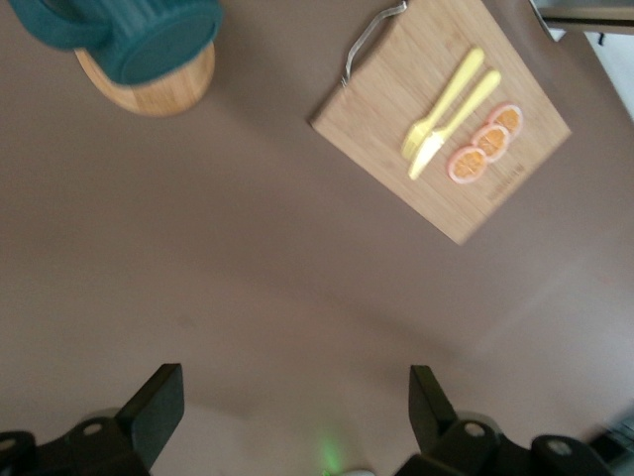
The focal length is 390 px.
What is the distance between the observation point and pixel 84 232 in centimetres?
49.4

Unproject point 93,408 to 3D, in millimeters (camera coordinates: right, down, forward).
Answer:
(-390, 285, 654)

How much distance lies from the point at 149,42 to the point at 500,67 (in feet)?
1.519

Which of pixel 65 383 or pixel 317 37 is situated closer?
pixel 317 37

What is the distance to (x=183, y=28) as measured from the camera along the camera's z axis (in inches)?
8.03

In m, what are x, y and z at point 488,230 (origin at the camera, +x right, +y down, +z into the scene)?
(0.293, -0.020, 0.665)

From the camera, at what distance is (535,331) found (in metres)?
0.861

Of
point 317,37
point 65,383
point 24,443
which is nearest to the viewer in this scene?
point 24,443

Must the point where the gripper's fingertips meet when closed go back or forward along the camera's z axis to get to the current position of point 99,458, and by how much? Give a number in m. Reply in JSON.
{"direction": "back", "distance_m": 0.073}

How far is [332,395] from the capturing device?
0.798m

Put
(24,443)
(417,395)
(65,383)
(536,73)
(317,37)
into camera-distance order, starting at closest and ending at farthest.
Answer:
(24,443)
(417,395)
(317,37)
(536,73)
(65,383)

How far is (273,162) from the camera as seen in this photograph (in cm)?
50.8

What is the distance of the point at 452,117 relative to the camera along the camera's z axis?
0.516 m

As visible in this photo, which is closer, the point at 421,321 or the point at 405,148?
the point at 405,148

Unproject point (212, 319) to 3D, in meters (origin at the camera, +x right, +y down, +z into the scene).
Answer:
(-0.174, 0.125, 0.619)

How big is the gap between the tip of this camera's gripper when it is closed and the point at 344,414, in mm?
749

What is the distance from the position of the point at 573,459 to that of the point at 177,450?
0.844m

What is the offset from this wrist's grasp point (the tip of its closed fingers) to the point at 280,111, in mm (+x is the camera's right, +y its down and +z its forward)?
(-39, -224, 312)

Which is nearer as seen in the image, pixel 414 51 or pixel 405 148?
pixel 414 51

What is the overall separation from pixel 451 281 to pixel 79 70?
0.635 m

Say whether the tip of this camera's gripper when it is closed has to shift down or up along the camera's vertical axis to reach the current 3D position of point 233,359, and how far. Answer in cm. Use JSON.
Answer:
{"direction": "down", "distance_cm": 14.4}

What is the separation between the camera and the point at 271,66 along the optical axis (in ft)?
1.469

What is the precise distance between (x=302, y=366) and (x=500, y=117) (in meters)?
0.536

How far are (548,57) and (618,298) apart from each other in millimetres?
642

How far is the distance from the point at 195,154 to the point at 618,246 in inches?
32.66

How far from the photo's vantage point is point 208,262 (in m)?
0.563

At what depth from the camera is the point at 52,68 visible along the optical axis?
398 mm
